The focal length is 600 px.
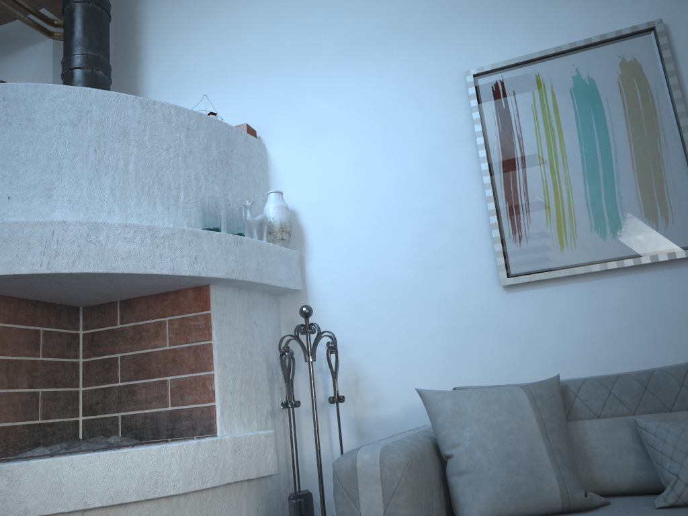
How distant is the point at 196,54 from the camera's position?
3.91m

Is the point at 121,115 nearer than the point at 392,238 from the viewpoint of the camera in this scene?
Yes

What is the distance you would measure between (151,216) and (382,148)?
1308mm

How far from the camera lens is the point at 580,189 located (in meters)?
2.90

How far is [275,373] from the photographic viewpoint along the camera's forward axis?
3171 millimetres

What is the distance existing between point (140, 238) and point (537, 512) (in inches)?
74.0

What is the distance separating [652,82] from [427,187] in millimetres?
1185

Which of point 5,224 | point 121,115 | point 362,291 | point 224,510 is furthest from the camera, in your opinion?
point 362,291

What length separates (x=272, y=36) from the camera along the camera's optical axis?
12.2 ft

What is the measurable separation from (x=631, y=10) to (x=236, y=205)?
223cm

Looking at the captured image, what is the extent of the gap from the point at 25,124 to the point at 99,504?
166 cm

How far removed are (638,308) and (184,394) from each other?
216 cm

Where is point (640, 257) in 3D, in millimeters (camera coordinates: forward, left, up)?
(2748, -1368, 2)

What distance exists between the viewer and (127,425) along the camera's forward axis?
289cm

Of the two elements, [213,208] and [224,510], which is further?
[213,208]

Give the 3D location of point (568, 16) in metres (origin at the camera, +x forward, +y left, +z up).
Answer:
(3.12, -1.17, 1.26)

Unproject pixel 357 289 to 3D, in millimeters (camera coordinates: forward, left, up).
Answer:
(3225, -75, -169)

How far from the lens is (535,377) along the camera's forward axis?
112 inches

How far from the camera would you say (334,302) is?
10.7 feet

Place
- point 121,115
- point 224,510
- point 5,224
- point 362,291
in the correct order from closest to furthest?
point 5,224 → point 224,510 → point 121,115 → point 362,291

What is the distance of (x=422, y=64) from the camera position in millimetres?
3348

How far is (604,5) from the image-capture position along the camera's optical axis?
3.07m

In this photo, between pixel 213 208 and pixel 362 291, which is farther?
pixel 362 291
